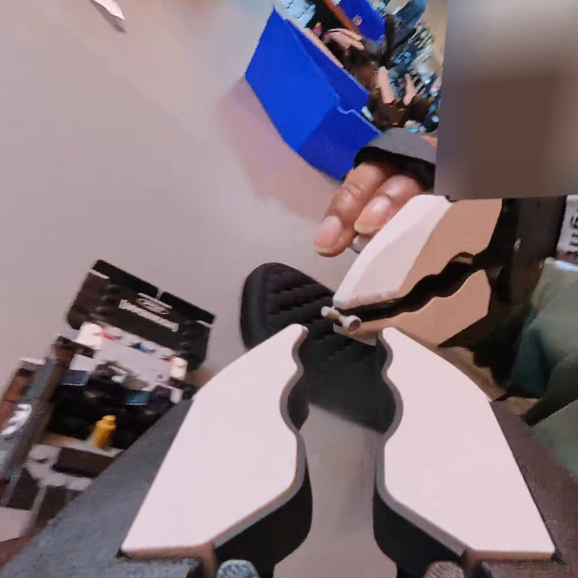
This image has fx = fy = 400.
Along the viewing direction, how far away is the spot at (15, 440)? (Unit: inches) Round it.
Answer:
The camera is separated from the spot at (15, 440) by 6 in.
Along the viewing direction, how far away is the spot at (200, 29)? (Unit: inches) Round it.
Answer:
The camera is separated from the spot at (200, 29) by 27 in.
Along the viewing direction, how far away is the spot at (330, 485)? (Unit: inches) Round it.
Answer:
The camera is separated from the spot at (330, 485) by 10 in.
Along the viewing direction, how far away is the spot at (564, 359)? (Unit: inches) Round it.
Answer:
The camera is separated from the spot at (564, 359) by 12 in.
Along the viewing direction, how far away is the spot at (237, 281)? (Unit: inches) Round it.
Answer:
The camera is separated from the spot at (237, 281) by 13 in.
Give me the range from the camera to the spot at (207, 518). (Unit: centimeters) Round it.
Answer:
The distance from the camera to the spot at (207, 518) is 6 cm.
